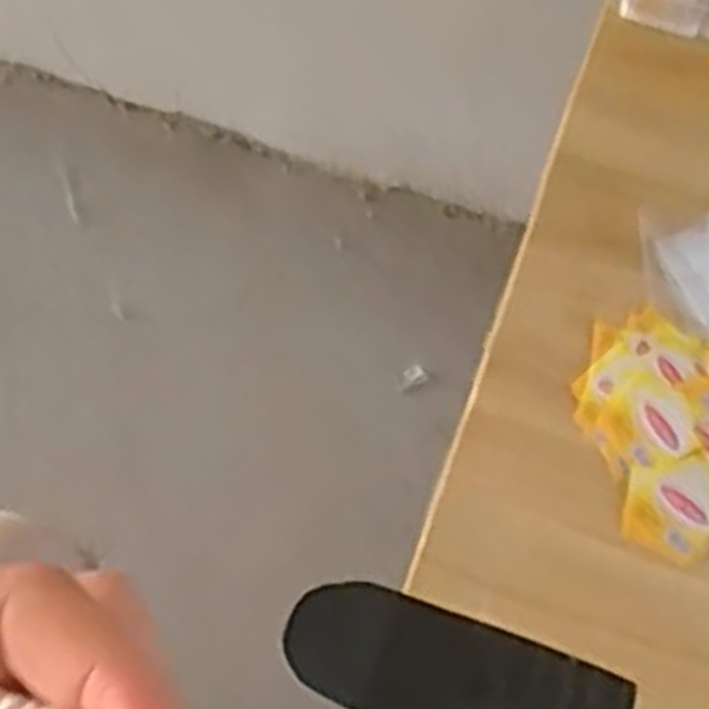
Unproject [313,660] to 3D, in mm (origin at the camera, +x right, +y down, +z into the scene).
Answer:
(-20, 146, 575)

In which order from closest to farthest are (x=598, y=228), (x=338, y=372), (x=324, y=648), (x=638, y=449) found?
1. (x=324, y=648)
2. (x=638, y=449)
3. (x=598, y=228)
4. (x=338, y=372)

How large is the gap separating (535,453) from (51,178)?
0.86 metres

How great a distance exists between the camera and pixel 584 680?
585mm

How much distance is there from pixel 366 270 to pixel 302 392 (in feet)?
0.52

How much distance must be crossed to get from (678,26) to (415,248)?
21.36 inches

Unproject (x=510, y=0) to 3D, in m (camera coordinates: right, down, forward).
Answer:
(0.171, -0.385, 1.255)

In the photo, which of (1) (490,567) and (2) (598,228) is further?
(2) (598,228)

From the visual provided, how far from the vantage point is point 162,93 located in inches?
54.99

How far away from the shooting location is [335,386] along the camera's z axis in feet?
4.12

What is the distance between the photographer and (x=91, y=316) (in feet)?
4.24

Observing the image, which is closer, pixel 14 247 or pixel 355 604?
pixel 355 604

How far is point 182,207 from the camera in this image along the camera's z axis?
134.7cm

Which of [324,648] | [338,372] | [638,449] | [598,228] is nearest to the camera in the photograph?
[324,648]

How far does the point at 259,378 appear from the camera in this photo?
1275 mm

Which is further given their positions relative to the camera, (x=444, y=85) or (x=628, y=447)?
(x=444, y=85)

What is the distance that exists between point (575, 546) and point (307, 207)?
2.621ft

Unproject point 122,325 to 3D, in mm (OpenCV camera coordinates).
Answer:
(-255, -32, 1290)

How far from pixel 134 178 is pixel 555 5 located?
0.52m

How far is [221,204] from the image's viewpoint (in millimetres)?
1351

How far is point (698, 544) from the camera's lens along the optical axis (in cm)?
62.3

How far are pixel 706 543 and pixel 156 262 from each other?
32.77 inches

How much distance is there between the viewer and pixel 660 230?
2.399 feet
